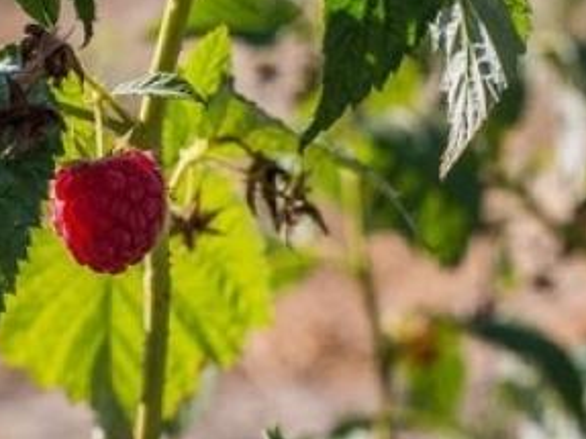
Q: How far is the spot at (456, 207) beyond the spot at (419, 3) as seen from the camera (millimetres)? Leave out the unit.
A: 250
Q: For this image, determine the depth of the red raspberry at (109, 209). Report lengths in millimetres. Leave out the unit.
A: 488
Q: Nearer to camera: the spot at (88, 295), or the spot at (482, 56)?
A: spot at (482, 56)
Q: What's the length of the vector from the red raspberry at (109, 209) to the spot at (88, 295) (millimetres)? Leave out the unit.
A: 117
